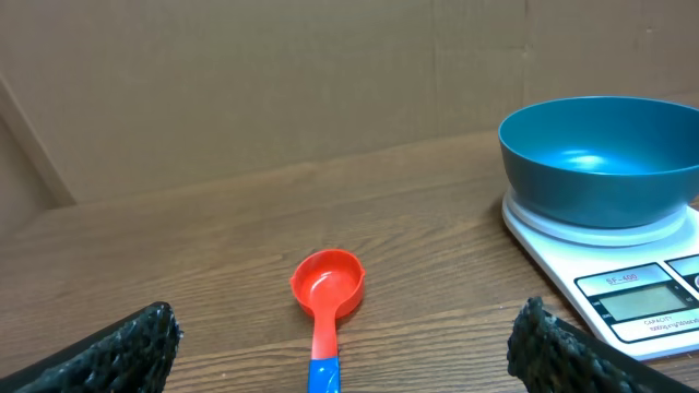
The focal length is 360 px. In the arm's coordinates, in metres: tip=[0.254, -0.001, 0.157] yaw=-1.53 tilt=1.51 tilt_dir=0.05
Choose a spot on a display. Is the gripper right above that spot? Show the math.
Display: at (649, 300)
Where the gripper would land: below the picture
Offset right in the picture ≈ 0.193 m
Offset up in the picture ≈ 0.115 m
Picture right, in the arm's axes = (cos(yaw), sin(yaw)) = (cos(-1.53), sin(-1.53)) = (0.041, -0.999)
Picture up, in the arm's axes = (-sin(yaw), cos(yaw)) = (0.999, 0.041)
Move = offset right · picture right + offset up · picture up = 0.193 · (0.041, -0.999) + 0.115 · (0.999, 0.041) = (0.123, -0.188) m
Goal = tip + move = (0.254, -0.001) + (0.123, -0.188) = (0.377, -0.189) m
Distance to move = √(0.123² + (-0.188)²) = 0.225 m
Lined up (within 0.02 m)? 0.225 ≥ 0.02, so no
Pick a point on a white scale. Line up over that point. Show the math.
White scale: at (623, 272)
Where the gripper would land: below the picture
Offset right in the picture ≈ 0.191 m
Offset up in the picture ≈ 0.141 m
Picture right, in the arm's axes = (cos(yaw), sin(yaw)) = (cos(-1.53), sin(-1.53)) = (0.041, -0.999)
Picture up, in the arm's axes = (-sin(yaw), cos(yaw)) = (0.999, 0.041)
Move = offset right · picture right + offset up · picture up = 0.191 · (0.041, -0.999) + 0.141 · (0.999, 0.041) = (0.149, -0.185) m
Goal = tip + move = (0.254, -0.001) + (0.149, -0.185) = (0.403, -0.186) m
Distance to move = √(0.149² + (-0.185)²) = 0.238 m
Lined up to begin with (within 0.02 m)? 0.238 ≥ 0.02, so no
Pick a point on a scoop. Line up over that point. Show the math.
Scoop: at (329, 274)
Where the gripper would land: below the picture
Offset right in the picture ≈ -0.043 m
Offset up in the picture ≈ 0.187 m
Picture right, in the arm's axes = (cos(yaw), sin(yaw)) = (cos(-1.53), sin(-1.53)) = (0.041, -0.999)
Picture up, in the arm's axes = (-sin(yaw), cos(yaw)) = (0.999, 0.041)
Move = offset right · picture right + offset up · picture up = -0.043 · (0.041, -0.999) + 0.187 · (0.999, 0.041) = (0.185, 0.051) m
Goal = tip + move = (0.254, -0.001) + (0.185, 0.051) = (0.439, 0.050) m
Distance to move = √(0.185² + 0.051²) = 0.192 m
Lined up to begin with (within 0.02 m)? 0.192 ≥ 0.02, so no
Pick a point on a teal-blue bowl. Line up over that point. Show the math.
Teal-blue bowl: at (601, 152)
Where the gripper would land: below the picture
Offset right in the picture ≈ 0.248 m
Offset up in the picture ≈ 0.277 m
Picture right, in the arm's axes = (cos(yaw), sin(yaw)) = (cos(-1.53), sin(-1.53)) = (0.041, -0.999)
Picture up, in the arm's axes = (-sin(yaw), cos(yaw)) = (0.999, 0.041)
Move = offset right · picture right + offset up · picture up = 0.248 · (0.041, -0.999) + 0.277 · (0.999, 0.041) = (0.287, -0.236) m
Goal = tip + move = (0.254, -0.001) + (0.287, -0.236) = (0.541, -0.237) m
Distance to move = √(0.287² + (-0.236)²) = 0.372 m
Lined up to begin with (within 0.02 m)? 0.372 ≥ 0.02, so no
